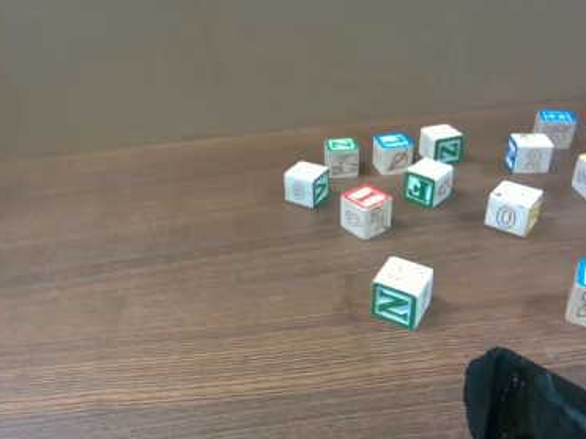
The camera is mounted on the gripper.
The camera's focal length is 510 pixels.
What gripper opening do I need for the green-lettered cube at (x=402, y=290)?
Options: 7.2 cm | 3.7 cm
3.7 cm
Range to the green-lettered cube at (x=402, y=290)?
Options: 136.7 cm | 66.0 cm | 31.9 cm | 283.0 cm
31.9 cm
